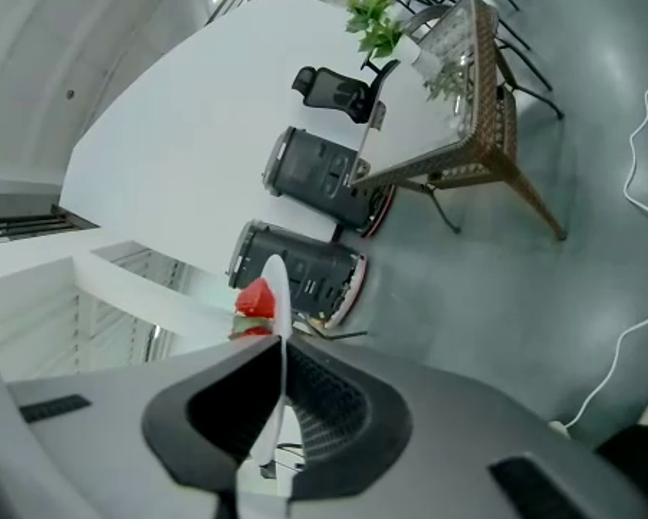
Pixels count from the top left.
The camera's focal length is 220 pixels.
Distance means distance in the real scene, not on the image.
**Say how far point (148,242) is from point (148,331).**
about 2.95m

**the depth at point (298,66)?**
about 1.93m

**What is the depth value of point (148,242)?**
about 1.99m

**Straight-line distance, point (213,127) to point (298,66)?**
about 1.23m

**Hey, which is nearer the camera, point (178,107) or point (137,61)?**
point (178,107)

